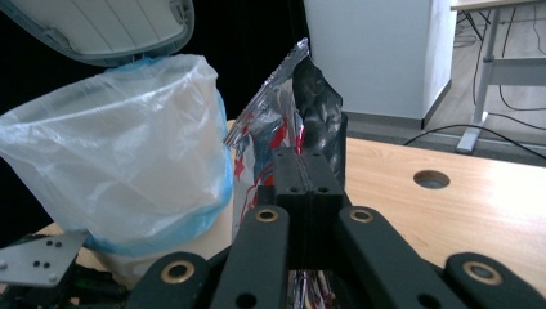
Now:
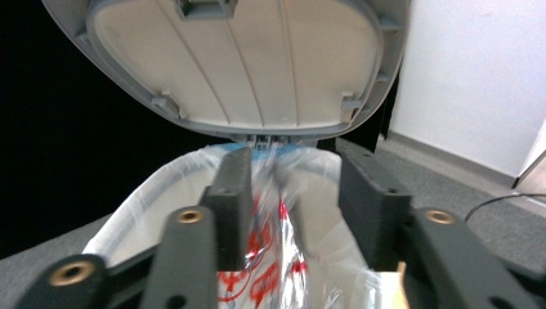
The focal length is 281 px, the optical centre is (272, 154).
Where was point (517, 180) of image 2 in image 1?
[422, 122]
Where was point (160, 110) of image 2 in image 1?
[52, 41]
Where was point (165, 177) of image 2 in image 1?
[70, 92]
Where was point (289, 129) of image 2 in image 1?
[154, 44]
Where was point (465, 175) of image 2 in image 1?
[385, 129]
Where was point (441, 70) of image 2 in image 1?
[342, 45]
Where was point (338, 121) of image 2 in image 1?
[181, 28]
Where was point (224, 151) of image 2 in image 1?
[115, 73]
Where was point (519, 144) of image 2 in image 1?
[416, 92]
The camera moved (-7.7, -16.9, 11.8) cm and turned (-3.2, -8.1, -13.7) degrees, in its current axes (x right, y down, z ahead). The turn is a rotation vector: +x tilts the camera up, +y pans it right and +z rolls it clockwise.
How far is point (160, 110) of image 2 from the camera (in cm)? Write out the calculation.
Same point in image 1: (52, 41)
Lens distortion: small
With the camera's turn undone = (52, 41) rotated by (3.2, 8.1, 13.7) degrees = (136, -9)
Parallax in y = -9 − 110 = -119 px
Pixels from centre = -9 − 154 = -163 px
Depth = (focal length × move down − pixels from centre × move ahead) ÷ parallax = (281 × (-16.9) − (-163) × 11.8) ÷ (-119) = (-4748.9 − (-1923.4)) ÷ (-119) = -2825.5 ÷ (-119) = 23.7 cm
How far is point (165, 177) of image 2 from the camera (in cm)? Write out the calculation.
Same point in image 1: (70, 92)
Lens distortion: small
With the camera's turn undone = (70, 92) rotated by (3.2, 8.1, 13.7) degrees = (142, 42)
Parallax in y = 42 − 177 = -135 px
Pixels from centre = 42 − 154 = -112 px
Depth = (focal length × move down − pixels from centre × move ahead) ÷ parallax = (281 × (-16.9) − (-112) × 11.8) ÷ (-135) = (-4748.9 − (-1321.6)) ÷ (-135) = -3427.3 ÷ (-135) = 25.4 cm
